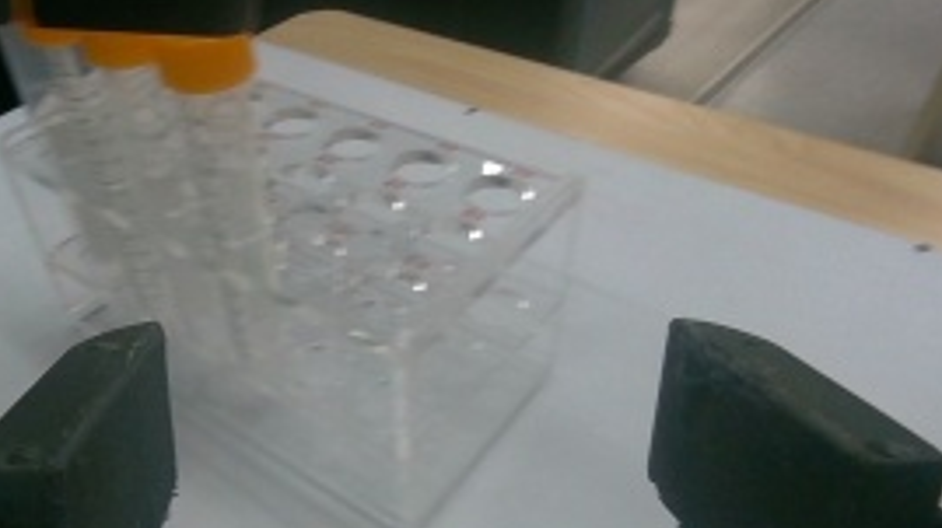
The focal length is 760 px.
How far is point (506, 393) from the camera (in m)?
0.239
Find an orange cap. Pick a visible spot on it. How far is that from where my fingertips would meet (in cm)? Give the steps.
Where the fingertips would meet: pixel (420, 425), depth ≈ 11.2 cm
Orange cap: pixel (208, 64), depth ≈ 15.4 cm
Ahead = object depth - fingertip depth = 15.4 - 11.2 = 4.2 cm
Right of the fingertips ≈ -4.0 cm
Down from the fingertips ≈ -7.1 cm
Total distance = sqrt(ahead^2 + right^2 + down^2) = sqrt(4.2^2 + (-4.0)^2 + (-7.1)^2) = 9.2 cm
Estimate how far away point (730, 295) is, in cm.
27.1
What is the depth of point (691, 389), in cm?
9.2
